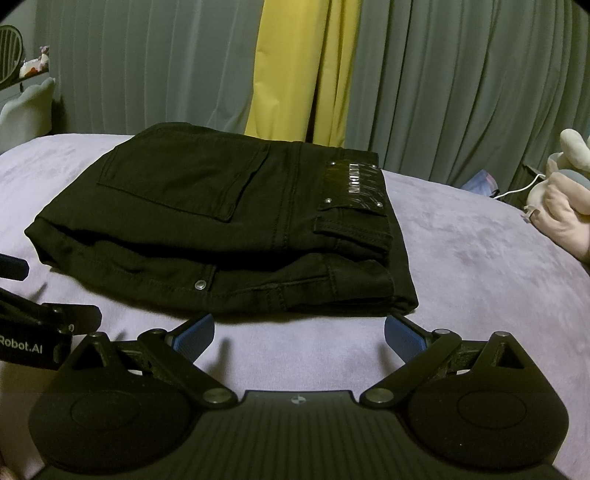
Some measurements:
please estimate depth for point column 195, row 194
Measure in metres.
0.217 m.
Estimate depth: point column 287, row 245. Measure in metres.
0.190 m.
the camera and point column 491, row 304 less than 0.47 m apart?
Yes.
